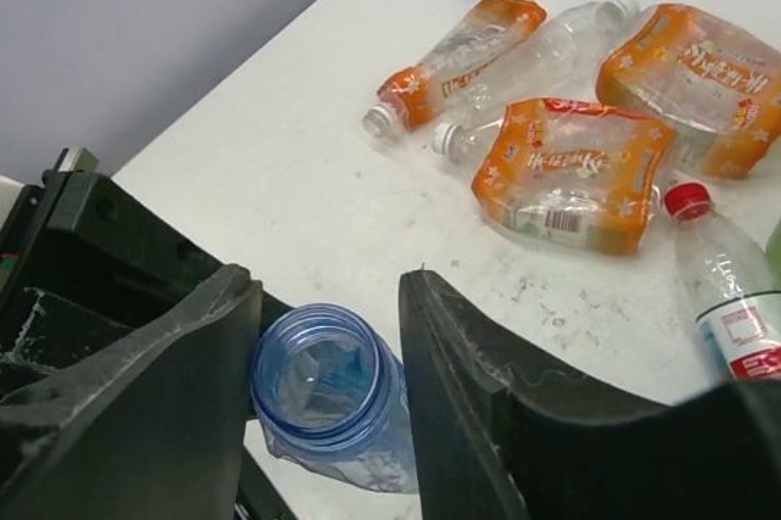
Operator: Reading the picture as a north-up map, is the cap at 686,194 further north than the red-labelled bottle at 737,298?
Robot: yes
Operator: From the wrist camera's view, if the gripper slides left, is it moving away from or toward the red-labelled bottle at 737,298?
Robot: away from
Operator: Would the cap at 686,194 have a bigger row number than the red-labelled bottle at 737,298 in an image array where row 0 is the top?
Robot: no
